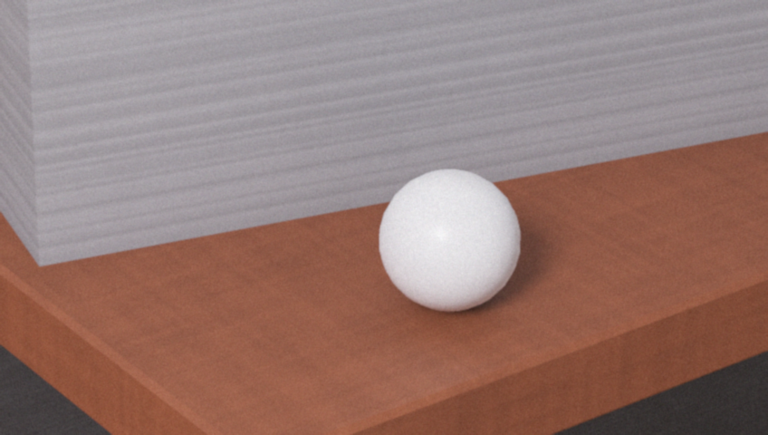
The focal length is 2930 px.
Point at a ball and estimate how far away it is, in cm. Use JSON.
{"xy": [449, 240], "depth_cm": 86.7}
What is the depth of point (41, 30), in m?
0.88
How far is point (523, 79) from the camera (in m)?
0.96
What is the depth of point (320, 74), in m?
0.93
